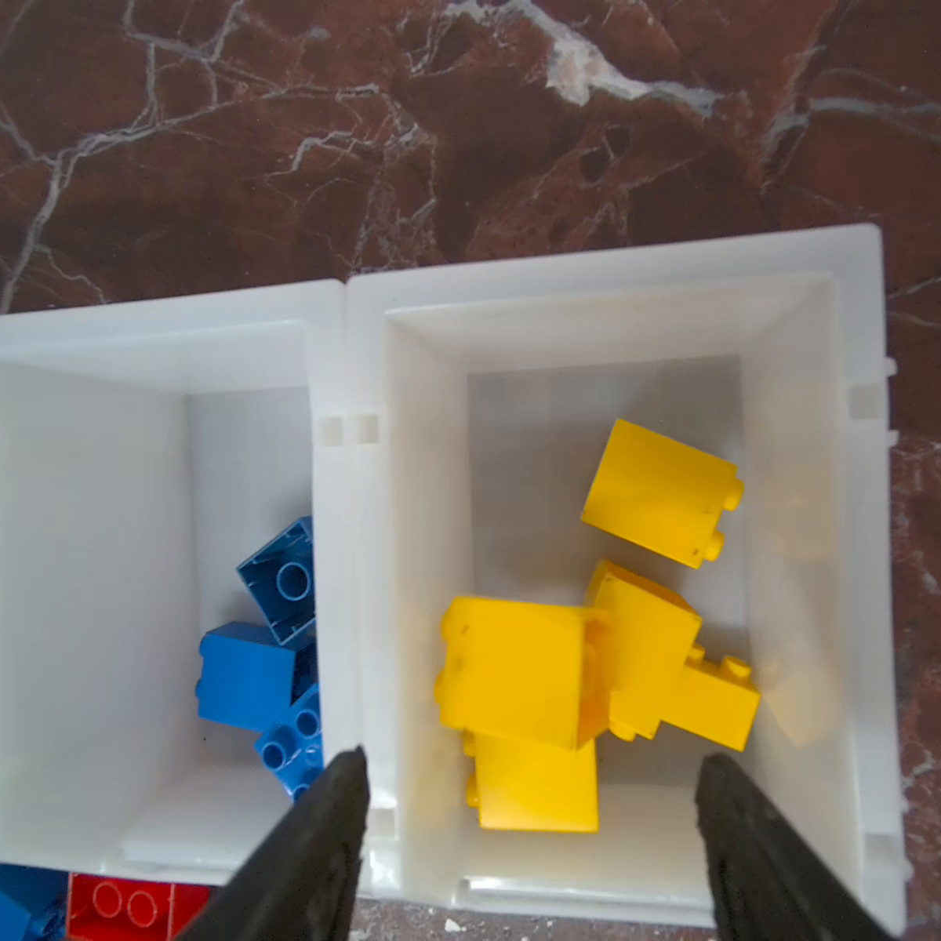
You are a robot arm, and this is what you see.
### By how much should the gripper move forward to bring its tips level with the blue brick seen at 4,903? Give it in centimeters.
Something like 5.4 cm.

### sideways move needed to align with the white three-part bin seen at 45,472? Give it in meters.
For the white three-part bin seen at 45,472: 0.145 m left.

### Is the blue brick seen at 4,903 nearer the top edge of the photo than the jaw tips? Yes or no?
No.

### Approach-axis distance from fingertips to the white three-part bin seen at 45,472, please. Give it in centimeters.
Around 8.5 cm forward.

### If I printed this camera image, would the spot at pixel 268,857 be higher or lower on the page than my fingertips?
In the camera image, the spot at pixel 268,857 appears lower than the fingertips.

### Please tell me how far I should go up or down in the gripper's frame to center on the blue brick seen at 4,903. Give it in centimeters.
The up/down move of the end effector in its own frame that lines it up with the blue brick seen at 4,903 is 14.6 cm down.

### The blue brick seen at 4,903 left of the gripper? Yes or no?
yes

